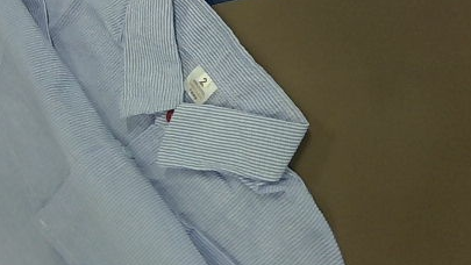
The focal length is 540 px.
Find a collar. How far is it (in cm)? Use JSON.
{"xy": [245, 134], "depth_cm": 39.7}
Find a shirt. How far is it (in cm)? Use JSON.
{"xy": [101, 223], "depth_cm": 44.0}
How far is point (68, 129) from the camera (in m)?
0.450
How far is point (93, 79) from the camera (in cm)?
45.5
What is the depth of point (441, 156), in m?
0.343
